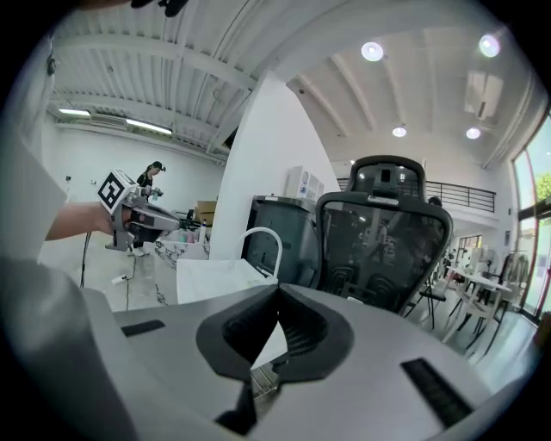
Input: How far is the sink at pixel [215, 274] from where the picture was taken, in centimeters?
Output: 72.1 centimeters
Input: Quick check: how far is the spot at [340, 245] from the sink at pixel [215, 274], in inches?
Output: 28.1 inches
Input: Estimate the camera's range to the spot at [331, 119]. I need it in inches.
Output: 184.4 inches
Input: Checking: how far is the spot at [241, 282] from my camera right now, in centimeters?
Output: 67.9 centimeters
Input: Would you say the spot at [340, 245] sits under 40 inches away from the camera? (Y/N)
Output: Y
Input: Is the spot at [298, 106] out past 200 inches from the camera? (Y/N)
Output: N
